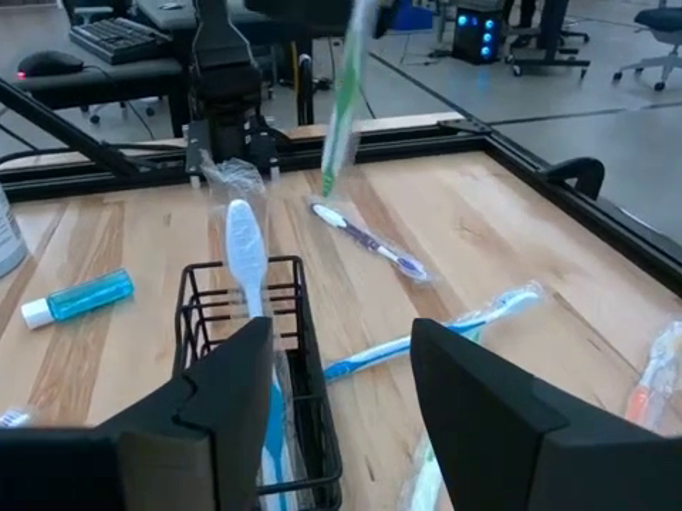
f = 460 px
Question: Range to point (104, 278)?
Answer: Around 0.40 m.

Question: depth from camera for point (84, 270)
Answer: 0.44 m, roughly.

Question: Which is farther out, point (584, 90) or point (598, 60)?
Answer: Point (598, 60) is the more distant one.

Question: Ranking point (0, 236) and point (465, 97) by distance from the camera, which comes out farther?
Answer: Point (465, 97) sits farther back.

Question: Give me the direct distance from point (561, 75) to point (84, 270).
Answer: Straight line: 4.73 m.

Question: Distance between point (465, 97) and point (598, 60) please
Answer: They're about 1.74 m apart.

